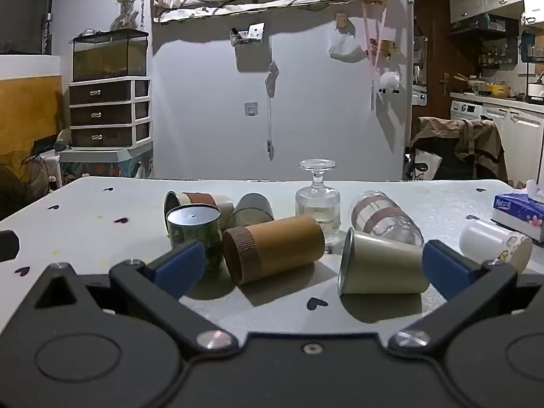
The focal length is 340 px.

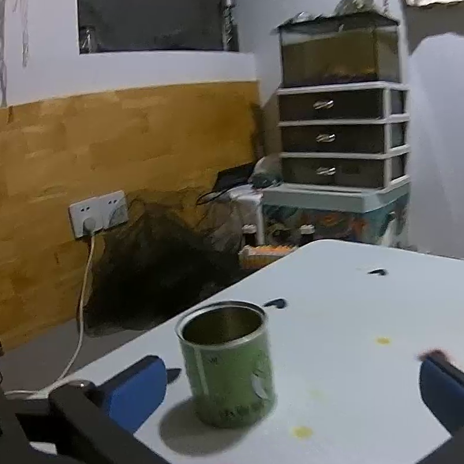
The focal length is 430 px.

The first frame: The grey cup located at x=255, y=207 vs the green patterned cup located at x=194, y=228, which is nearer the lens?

green patterned cup

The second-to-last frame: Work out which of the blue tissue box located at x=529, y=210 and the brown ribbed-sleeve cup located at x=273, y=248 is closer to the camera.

brown ribbed-sleeve cup

